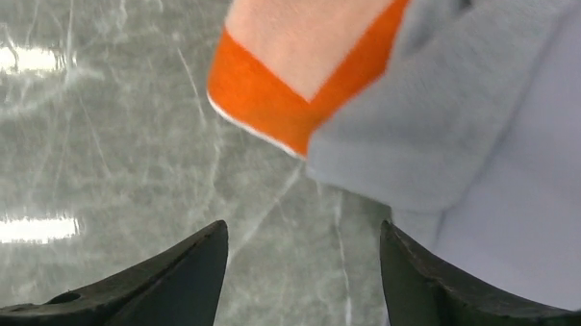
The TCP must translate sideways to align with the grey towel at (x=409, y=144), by 7.1 cm right.
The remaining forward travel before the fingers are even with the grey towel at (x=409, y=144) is 11.2 cm.
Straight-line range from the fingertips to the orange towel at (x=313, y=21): 14.2 cm.
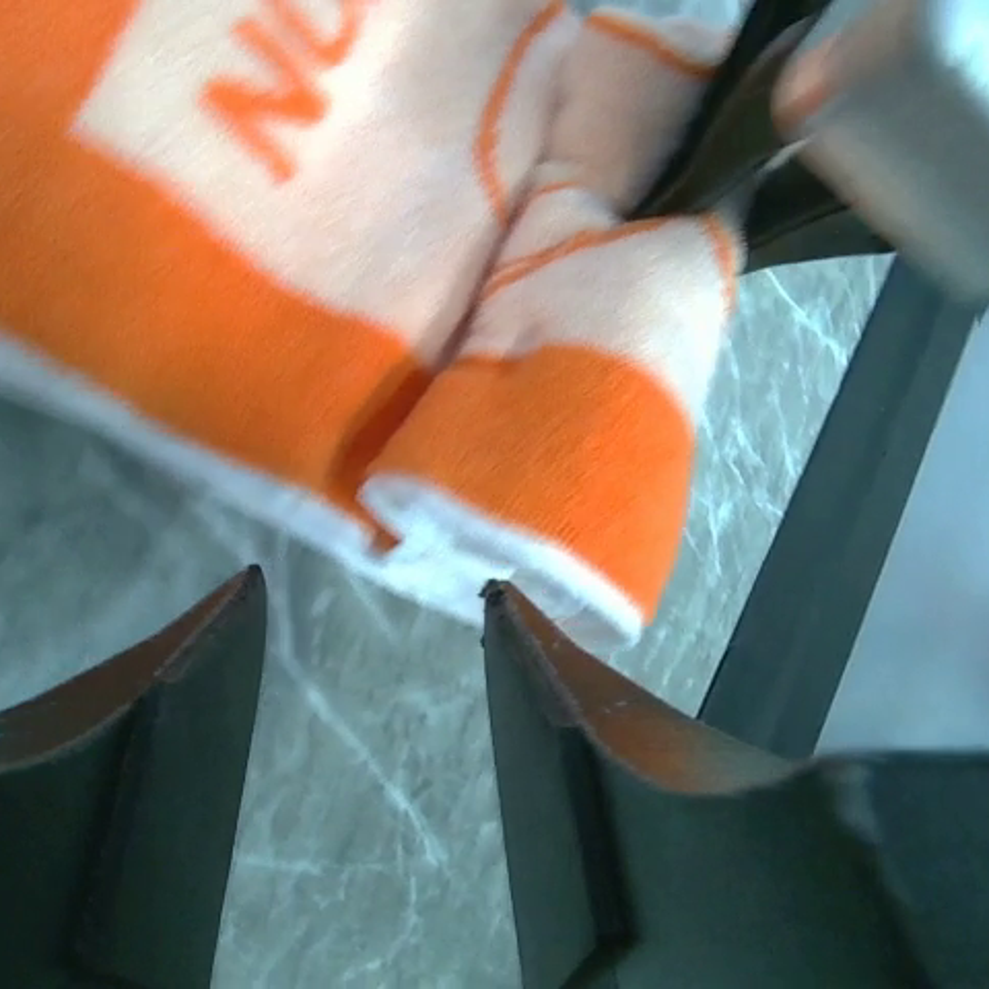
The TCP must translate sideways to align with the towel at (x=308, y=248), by 1.9 cm left.
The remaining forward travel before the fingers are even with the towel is 8.9 cm.
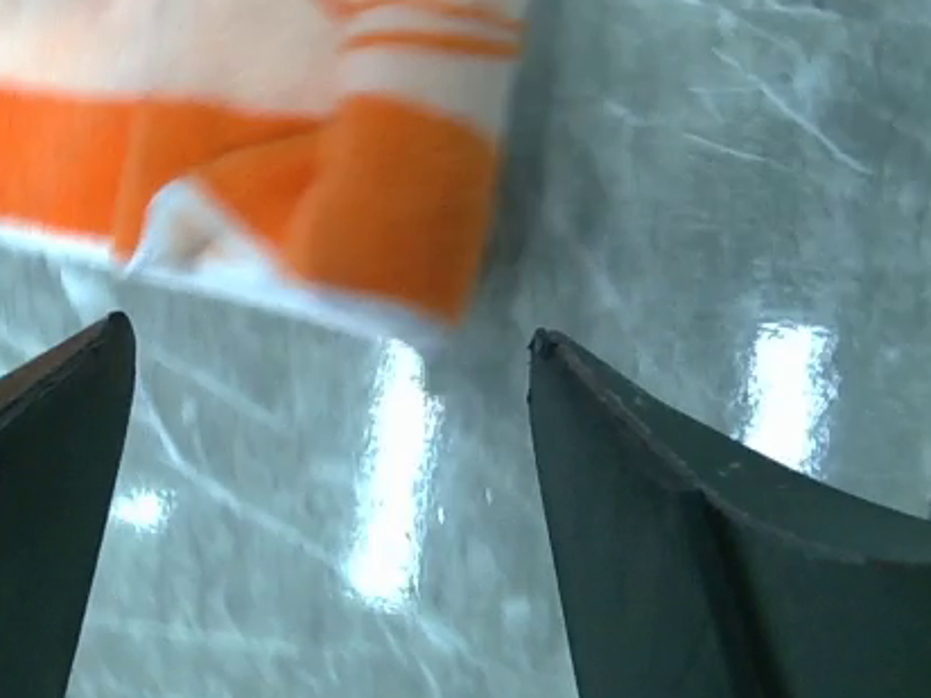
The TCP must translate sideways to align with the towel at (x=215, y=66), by 3.8 cm left.
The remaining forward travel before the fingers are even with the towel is 11.5 cm.
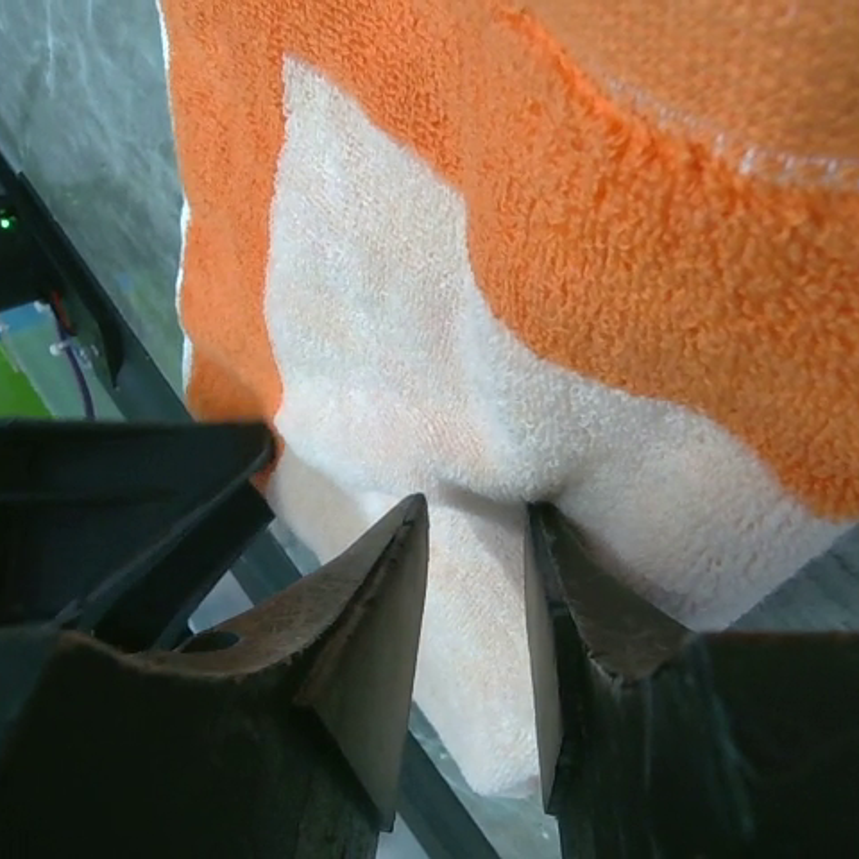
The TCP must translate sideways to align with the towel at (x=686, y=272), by 2.8 cm right.
